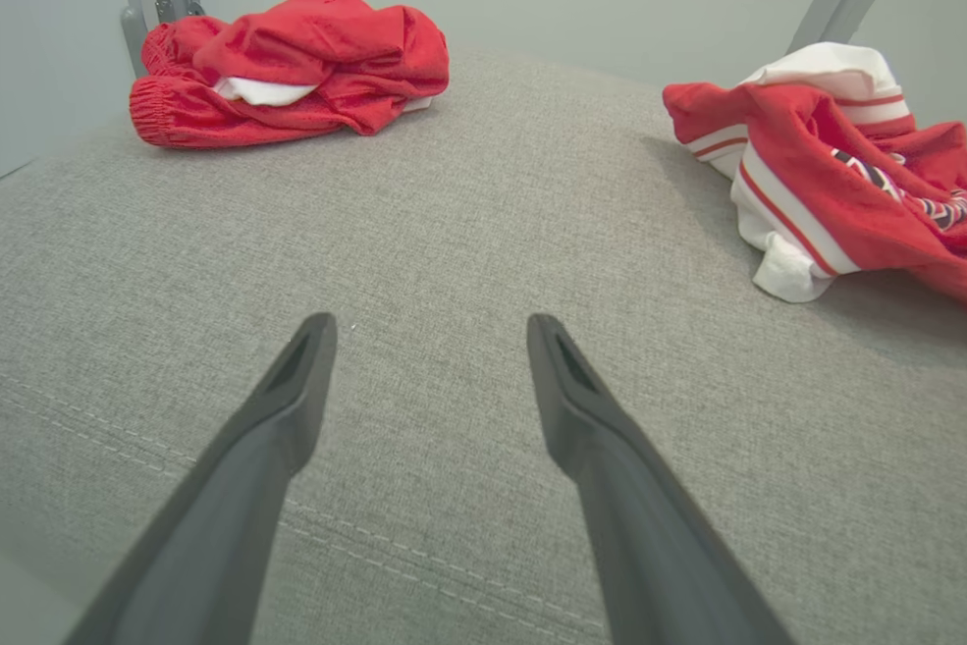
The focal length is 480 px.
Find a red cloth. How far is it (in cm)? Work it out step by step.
Location: (331, 44)
Edges: (138, 79), (447, 53)
Size in the image = √((447 − 138)² + (79 − 53)²) = 310 px
Actual size ≈ 17.5 cm
Depth = focal length × actual size / size in the image = 480 × 17.5 / 310 = 27.1 cm
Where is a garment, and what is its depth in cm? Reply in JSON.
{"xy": [863, 191], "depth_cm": 19.5}
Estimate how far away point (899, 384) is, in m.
0.194
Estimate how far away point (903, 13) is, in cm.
56.8
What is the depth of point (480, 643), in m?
0.155
